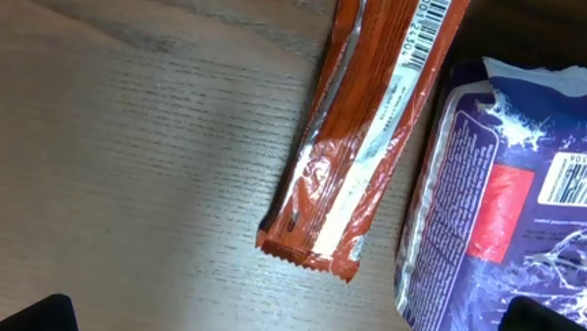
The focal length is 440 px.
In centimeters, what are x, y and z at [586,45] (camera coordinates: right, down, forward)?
(11.5, -4.7, 17.4)

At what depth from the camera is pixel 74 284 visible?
0.804ft

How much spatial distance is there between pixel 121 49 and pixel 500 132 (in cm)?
14.5

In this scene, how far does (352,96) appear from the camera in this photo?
159 mm

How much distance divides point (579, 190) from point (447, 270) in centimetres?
5.3

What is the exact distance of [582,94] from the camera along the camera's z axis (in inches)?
5.45

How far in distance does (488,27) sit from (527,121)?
0.179 ft

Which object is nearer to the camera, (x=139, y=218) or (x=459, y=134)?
(x=459, y=134)

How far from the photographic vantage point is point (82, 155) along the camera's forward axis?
0.204 meters

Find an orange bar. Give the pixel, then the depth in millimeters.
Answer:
[384, 96], 155 millimeters

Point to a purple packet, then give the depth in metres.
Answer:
(568, 245), 0.150 metres

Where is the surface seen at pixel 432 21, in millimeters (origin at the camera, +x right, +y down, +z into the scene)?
(44, -45, 139)

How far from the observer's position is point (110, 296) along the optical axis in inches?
9.82

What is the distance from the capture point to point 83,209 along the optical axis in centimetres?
22.0

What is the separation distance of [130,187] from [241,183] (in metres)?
0.055

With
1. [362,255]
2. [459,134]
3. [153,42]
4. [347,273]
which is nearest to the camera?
[459,134]

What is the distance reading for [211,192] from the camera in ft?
0.699

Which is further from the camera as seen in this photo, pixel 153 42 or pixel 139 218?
pixel 139 218

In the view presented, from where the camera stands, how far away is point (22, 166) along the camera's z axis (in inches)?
8.19
